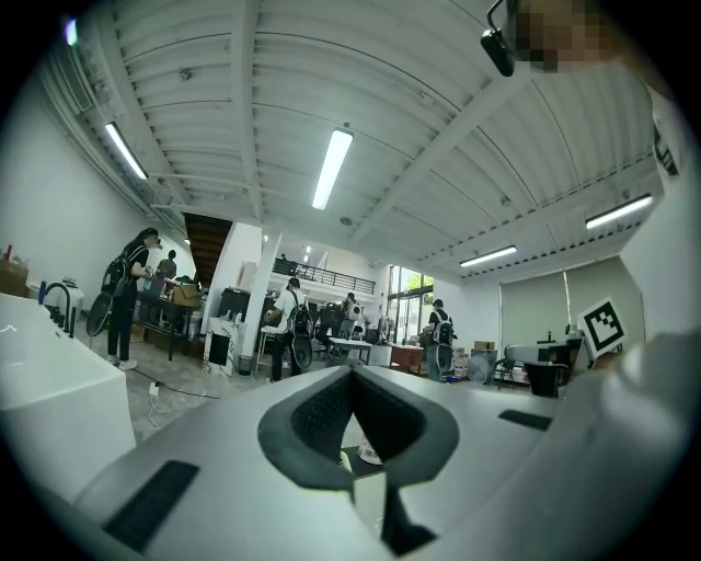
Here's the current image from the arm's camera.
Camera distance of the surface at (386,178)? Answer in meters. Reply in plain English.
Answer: 2.02 meters.
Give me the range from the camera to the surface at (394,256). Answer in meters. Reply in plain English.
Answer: It's 4.14 meters away.
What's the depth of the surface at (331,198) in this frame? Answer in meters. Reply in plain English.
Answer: Its depth is about 2.62 meters.
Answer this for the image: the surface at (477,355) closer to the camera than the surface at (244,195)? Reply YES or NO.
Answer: NO.
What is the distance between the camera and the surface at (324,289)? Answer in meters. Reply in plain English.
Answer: I'd say 5.56 meters.
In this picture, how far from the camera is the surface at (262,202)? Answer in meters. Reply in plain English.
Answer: Roughly 2.82 meters from the viewpoint.
